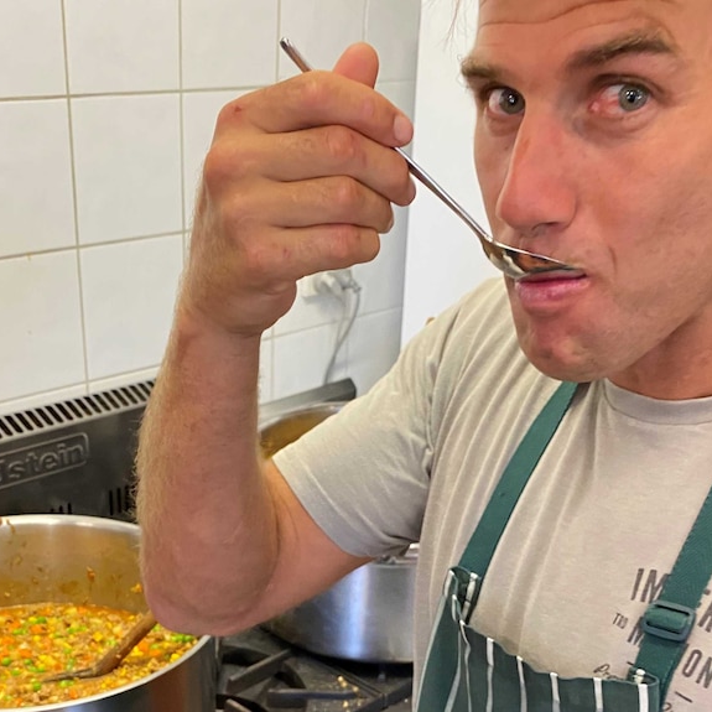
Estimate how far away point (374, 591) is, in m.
1.144
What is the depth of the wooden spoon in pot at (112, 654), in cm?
111.6
